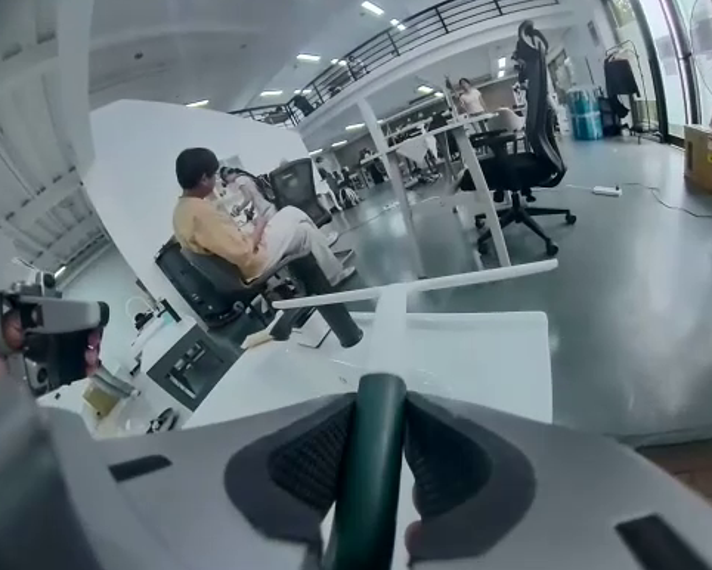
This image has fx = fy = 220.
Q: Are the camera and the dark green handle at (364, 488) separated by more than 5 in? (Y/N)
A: N
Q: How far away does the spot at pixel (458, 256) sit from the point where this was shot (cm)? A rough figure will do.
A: 128 cm.
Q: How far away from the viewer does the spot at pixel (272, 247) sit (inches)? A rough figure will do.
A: The spot at pixel (272, 247) sits about 51 in away.
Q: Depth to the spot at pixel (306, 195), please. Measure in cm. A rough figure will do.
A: Close to 179 cm.
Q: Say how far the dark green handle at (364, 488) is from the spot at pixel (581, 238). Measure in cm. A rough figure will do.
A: They're about 147 cm apart.
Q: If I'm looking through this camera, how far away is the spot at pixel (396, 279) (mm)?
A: Looks like 1411 mm.
